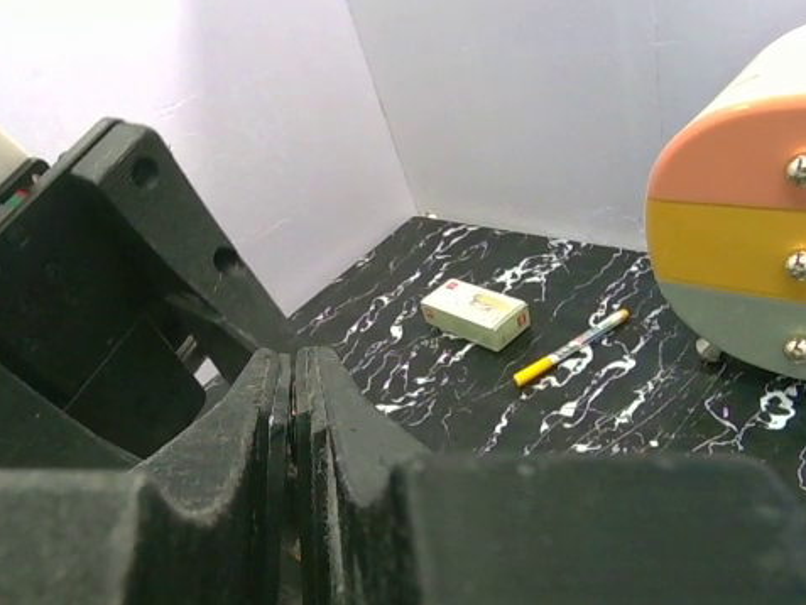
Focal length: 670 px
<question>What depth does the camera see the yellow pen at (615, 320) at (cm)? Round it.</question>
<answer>67 centimeters.</answer>
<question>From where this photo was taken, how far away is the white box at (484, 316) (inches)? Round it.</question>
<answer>Around 28 inches.</answer>
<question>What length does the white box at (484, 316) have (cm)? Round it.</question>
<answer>Around 12 centimeters long.</answer>
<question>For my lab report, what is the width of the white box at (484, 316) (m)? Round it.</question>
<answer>The white box at (484, 316): about 0.06 meters.</answer>
